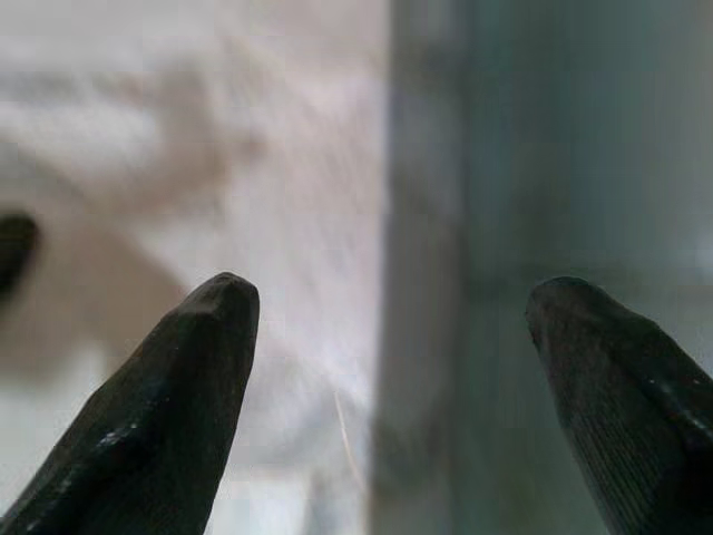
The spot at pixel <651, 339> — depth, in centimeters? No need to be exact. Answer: 7
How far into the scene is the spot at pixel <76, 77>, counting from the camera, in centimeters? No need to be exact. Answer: 60
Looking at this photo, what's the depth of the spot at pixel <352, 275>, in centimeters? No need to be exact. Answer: 68
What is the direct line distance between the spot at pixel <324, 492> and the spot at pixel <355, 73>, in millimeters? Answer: 636
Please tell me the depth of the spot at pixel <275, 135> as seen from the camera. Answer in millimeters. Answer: 653
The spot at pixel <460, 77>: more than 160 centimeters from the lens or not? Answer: No.
